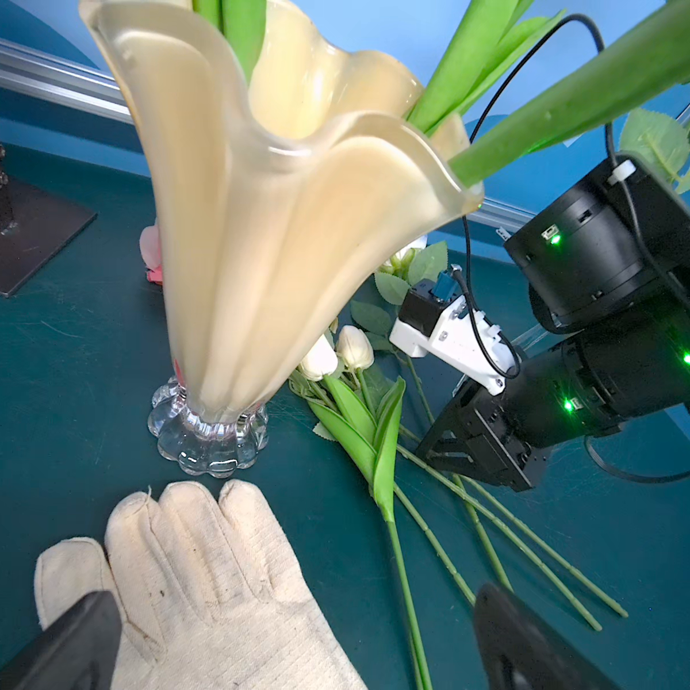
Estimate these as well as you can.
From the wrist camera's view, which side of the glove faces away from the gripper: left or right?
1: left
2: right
1
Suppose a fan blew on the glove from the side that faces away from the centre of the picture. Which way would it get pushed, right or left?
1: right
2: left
1
